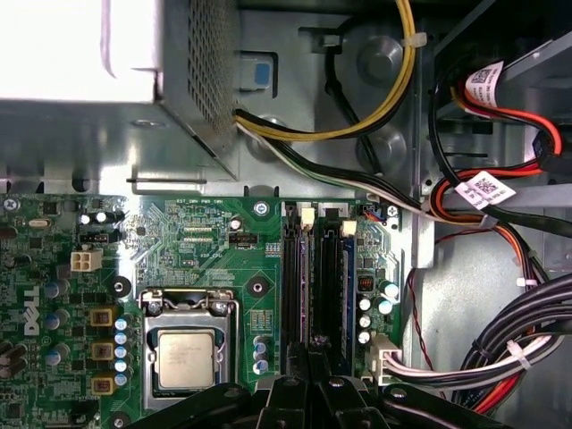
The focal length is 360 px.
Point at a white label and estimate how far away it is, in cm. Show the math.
Location: (481, 82)
Opposite edges: (467, 79), (496, 83)
Apparent size = sqrt((496 - 467)**2 + (83 - 79)**2) = 29 px
Real size ~ 1.2 cm
Distance from the camera = focal length * real size / apparent size = 360 * 1.2 / 29 = 14.9 cm
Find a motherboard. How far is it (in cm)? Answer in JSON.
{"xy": [146, 301], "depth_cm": 18.9}
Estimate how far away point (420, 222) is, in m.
0.204
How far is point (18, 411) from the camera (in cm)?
18.8
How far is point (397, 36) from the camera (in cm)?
20.6
